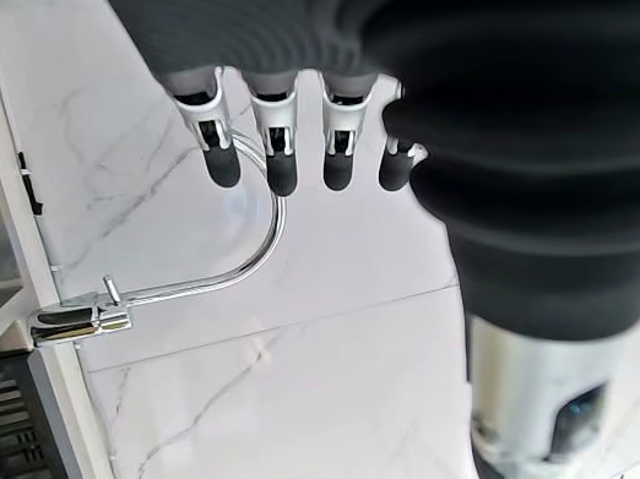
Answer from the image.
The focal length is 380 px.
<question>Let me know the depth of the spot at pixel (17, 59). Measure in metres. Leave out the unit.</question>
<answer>0.476</answer>
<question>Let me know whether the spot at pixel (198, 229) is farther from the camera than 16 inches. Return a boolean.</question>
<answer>True</answer>
